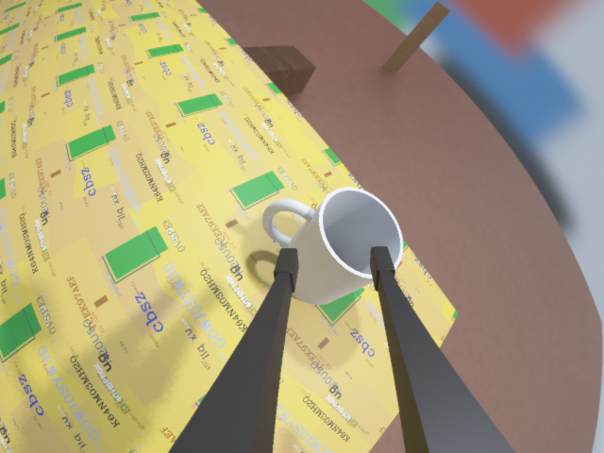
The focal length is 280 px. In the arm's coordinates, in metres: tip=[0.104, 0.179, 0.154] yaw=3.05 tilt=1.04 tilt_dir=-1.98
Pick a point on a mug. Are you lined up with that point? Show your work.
Mug: at (346, 235)
Going straight down, the gripper lands at: (266, 306)
Offset right in the image: about 0.074 m
Offset up in the image: about 0.080 m
Image right, in the arm's axes = (cos(yaw), sin(yaw)) = (cos(3.05), sin(3.05)) = (-0.996, 0.091)
Image up, in the arm's axes = (-sin(yaw), cos(yaw)) = (-0.091, -0.996)
Move = offset right * image right + offset up * image up = 0.074 * (-0.996, 0.091) + 0.080 * (-0.091, -0.996) = (-0.081, -0.073) m
New position = tip + move = (0.104, 0.179) + (-0.081, -0.073) = (0.023, 0.106) m
Length of the move = sqrt((-0.081)^2 + (-0.073)^2) = 0.109 m
Lined up (within 0.02 m)? 0.109 >= 0.02, so no
